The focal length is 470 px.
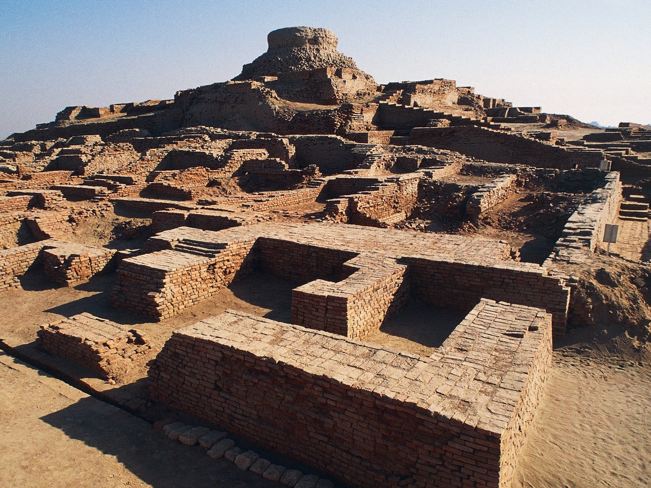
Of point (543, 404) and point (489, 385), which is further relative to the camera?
point (543, 404)

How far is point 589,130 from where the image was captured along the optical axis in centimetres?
2670

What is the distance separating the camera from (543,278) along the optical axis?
5.72 m

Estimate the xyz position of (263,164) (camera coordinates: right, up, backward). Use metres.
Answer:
(-1.97, 2.50, -14.67)

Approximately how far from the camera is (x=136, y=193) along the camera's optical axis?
41.5 ft

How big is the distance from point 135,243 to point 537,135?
47.5ft

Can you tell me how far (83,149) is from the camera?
55.2 feet

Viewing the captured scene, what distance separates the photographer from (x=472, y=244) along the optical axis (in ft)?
23.9

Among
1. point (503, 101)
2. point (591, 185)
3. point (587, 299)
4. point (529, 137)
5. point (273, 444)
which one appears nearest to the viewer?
point (273, 444)

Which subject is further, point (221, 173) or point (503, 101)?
point (503, 101)

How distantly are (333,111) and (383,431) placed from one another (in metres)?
16.3

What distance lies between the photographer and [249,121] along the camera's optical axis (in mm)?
20768

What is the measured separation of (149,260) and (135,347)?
5.57ft

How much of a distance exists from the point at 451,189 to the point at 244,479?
31.2 ft

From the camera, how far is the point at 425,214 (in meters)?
11.8

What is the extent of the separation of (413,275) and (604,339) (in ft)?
7.36

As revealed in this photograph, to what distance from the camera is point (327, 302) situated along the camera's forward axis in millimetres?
5318

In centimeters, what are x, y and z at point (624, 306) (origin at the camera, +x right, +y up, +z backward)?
(344, -72, -578)

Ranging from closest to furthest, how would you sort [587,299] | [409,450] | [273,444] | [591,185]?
1. [409,450]
2. [273,444]
3. [587,299]
4. [591,185]

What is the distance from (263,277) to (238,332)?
10.6ft

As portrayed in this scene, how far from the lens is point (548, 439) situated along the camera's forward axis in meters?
4.06

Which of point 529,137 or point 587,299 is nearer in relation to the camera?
point 587,299

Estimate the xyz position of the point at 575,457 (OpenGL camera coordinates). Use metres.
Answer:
(1.93, -1.66, -3.84)
